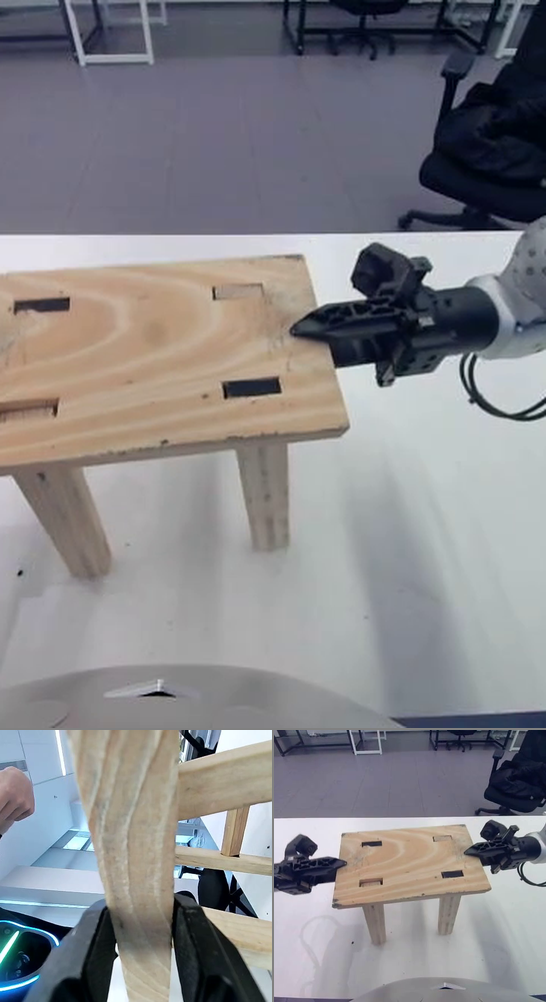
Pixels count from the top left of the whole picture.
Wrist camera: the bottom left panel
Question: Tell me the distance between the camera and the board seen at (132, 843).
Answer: Around 6.8 cm

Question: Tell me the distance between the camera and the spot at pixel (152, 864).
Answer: Around 6.9 cm

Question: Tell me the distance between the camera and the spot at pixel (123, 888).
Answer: Around 7.3 cm

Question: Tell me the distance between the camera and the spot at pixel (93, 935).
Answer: Around 6.3 cm

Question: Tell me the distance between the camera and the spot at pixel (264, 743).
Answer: Around 7.7 cm

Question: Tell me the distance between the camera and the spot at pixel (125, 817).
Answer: Around 6.6 cm

